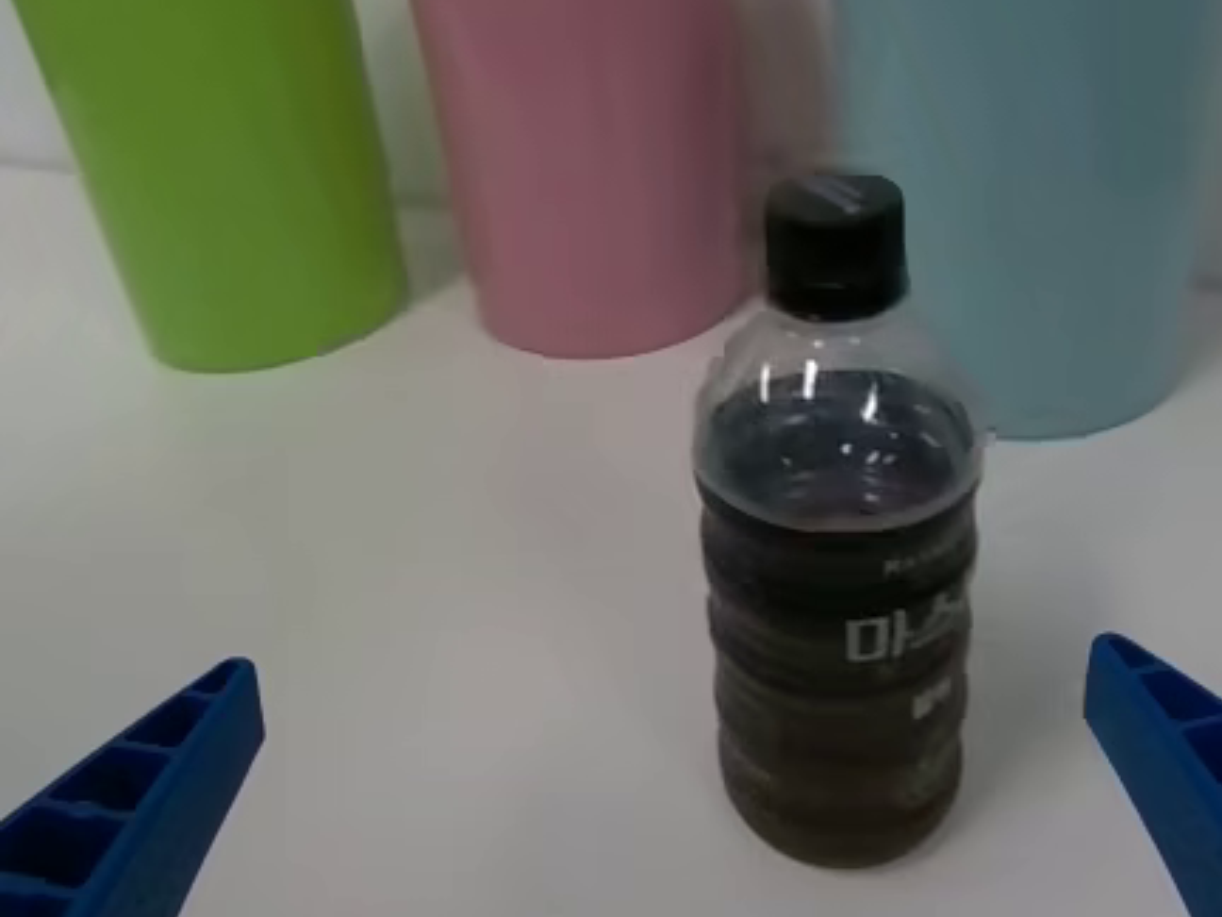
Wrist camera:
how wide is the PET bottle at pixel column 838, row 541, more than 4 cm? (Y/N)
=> Y
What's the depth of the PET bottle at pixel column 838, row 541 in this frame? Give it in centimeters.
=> The PET bottle at pixel column 838, row 541 sits about 24 cm away.
